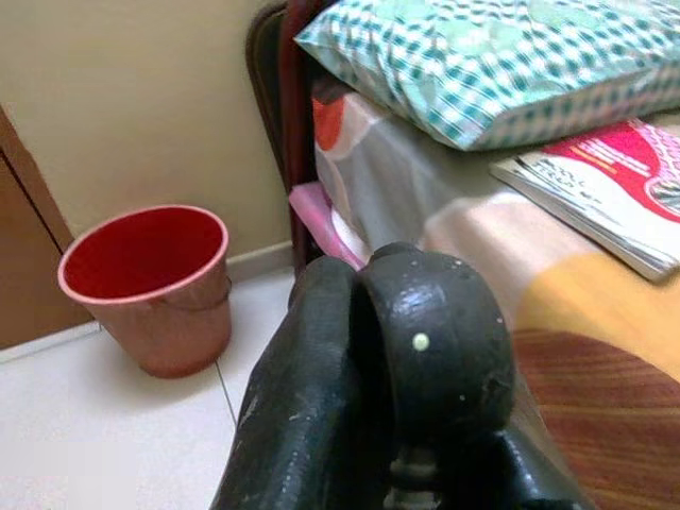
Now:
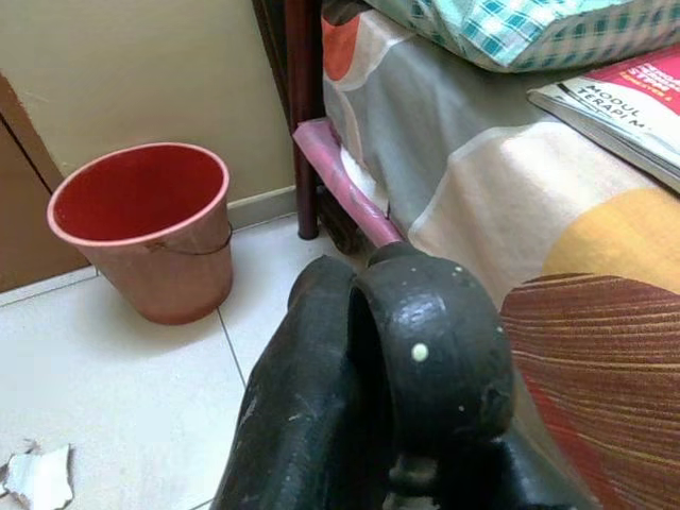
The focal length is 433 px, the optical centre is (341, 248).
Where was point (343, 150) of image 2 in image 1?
[334, 211]
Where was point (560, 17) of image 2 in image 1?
[507, 109]
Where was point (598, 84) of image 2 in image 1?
[551, 158]
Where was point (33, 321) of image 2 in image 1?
[36, 377]
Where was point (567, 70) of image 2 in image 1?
[524, 146]
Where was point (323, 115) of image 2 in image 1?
[315, 179]
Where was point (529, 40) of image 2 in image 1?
[483, 128]
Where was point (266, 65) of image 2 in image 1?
[263, 134]
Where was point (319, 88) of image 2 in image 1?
[311, 156]
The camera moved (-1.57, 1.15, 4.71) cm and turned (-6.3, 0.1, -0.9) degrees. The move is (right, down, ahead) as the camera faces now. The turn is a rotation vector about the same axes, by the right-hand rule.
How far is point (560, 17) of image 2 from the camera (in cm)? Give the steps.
In image 1: (507, 109)
Lens distortion: small
Without the rotation = (507, 109) rotated by (6.3, -0.1, 0.9) degrees = (516, 57)
Shift in x = 516 - 560 = -44 px
Pixels from centre = 516 - 341 = 175 px
Depth = (focal length * move right - pixels from centre * move ahead) / shift = (433 * (-1.57) - 175 * 4.71) / (-44) = (-679.81 - 824.25) / (-44) = -1504.06 / (-44) = 34.2 cm
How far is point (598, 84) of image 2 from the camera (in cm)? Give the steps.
In image 1: (551, 158)
Lens distortion: small
Without the rotation = (551, 158) rotated by (6.3, -0.1, 0.9) degrees = (558, 111)
Shift in x = 558 - 598 = -40 px
Pixels from centre = 558 - 341 = 217 px
Depth = (focal length * move right - pixels from centre * move ahead) / shift = (433 * (-1.57) - 217 * 4.71) / (-40) = (-679.81 - 1022.07) / (-40) = -1701.88 / (-40) = 42.5 cm
